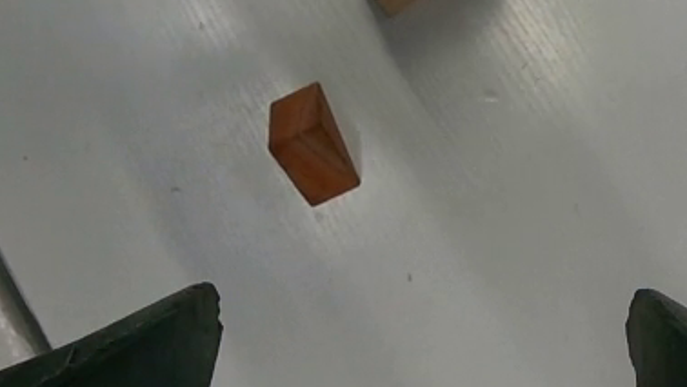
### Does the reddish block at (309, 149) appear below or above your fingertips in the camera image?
above

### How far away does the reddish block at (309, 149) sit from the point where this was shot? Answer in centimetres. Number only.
34.8

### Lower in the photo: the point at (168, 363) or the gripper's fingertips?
the point at (168, 363)

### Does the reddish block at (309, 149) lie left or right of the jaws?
left

